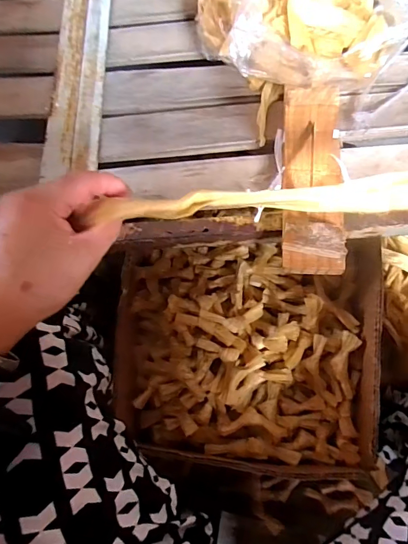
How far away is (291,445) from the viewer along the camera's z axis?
517 millimetres

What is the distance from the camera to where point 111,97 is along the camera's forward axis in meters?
0.512

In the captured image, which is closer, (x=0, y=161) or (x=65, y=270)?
(x=65, y=270)

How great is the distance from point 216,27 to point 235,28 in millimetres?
107

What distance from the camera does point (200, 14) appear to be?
0.480 m

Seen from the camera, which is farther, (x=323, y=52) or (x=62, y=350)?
(x=323, y=52)

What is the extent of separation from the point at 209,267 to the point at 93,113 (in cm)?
25.6

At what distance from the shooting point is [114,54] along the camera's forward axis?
21.11 inches

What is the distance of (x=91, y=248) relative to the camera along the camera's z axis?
0.274m

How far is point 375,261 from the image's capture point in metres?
0.527

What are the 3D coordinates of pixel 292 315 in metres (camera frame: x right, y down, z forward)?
(0.124, 0.061, 0.572)

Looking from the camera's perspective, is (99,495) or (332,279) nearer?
(99,495)

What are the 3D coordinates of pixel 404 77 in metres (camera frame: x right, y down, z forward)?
(0.238, -0.231, 0.464)

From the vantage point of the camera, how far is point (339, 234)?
0.381 metres

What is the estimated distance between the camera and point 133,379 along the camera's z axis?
526mm

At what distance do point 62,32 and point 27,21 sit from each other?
0.064 m

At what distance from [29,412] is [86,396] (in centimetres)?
5.3

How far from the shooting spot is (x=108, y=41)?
0.548 meters

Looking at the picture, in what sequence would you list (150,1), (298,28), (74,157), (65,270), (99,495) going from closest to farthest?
(65,270)
(99,495)
(298,28)
(74,157)
(150,1)

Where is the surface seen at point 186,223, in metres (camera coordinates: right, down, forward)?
(-0.018, -0.052, 0.437)

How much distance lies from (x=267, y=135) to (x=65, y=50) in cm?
31.1

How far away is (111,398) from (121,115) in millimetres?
341

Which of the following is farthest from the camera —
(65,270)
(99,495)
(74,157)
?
(74,157)
